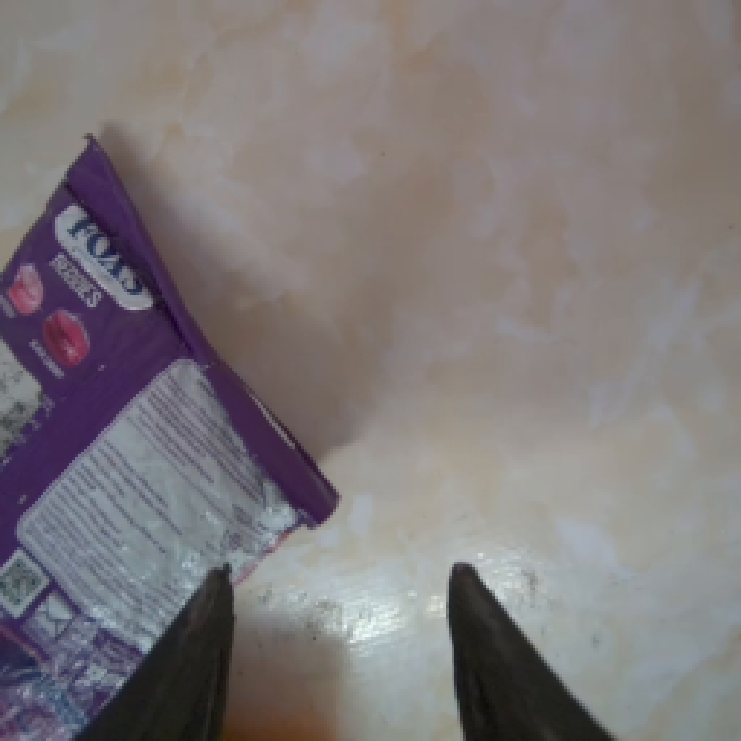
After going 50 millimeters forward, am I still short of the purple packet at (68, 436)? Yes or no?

No

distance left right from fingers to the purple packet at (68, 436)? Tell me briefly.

From here, 73 millimeters left.

